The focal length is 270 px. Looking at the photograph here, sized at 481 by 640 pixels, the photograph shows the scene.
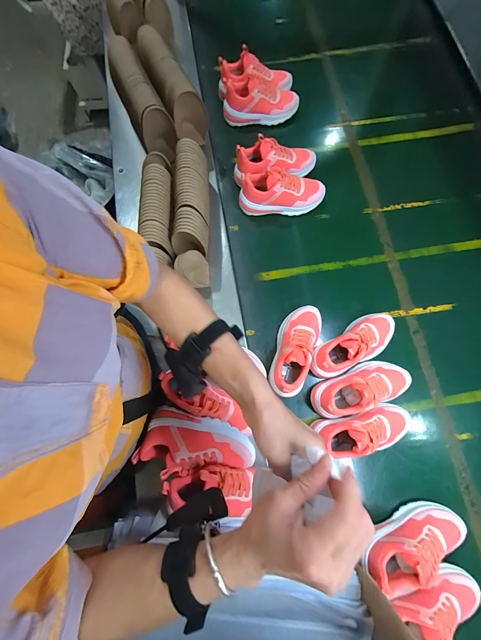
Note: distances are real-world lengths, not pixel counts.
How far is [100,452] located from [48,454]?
0.06 meters

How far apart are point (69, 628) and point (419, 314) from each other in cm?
73.6

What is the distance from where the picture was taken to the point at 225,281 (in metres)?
0.65

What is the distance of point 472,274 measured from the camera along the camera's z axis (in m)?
0.63

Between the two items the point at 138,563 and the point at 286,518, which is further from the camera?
the point at 138,563

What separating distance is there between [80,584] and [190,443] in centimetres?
22.0

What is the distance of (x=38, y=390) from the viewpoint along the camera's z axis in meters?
0.20

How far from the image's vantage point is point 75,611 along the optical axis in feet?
0.78

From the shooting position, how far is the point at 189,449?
452 mm

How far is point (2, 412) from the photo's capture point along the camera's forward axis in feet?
0.57

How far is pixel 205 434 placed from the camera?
471 millimetres

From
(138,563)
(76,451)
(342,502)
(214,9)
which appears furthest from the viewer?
(214,9)

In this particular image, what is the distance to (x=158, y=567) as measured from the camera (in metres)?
0.26

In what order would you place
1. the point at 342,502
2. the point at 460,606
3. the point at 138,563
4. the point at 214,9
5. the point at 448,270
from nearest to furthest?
the point at 342,502
the point at 138,563
the point at 460,606
the point at 448,270
the point at 214,9

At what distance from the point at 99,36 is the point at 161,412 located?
169.2 cm

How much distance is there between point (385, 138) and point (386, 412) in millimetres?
727

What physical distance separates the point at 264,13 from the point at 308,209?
30.69 inches

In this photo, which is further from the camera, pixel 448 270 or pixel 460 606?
pixel 448 270

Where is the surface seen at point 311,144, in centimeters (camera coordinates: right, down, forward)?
(20.2, -50.4, 75.9)

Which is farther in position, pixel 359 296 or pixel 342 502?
pixel 359 296

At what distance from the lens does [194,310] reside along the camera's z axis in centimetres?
32.2

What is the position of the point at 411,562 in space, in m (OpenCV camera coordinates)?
(0.275, 0.391, 0.426)

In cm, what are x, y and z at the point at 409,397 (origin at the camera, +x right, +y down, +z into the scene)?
(36.3, 16.6, 57.0)
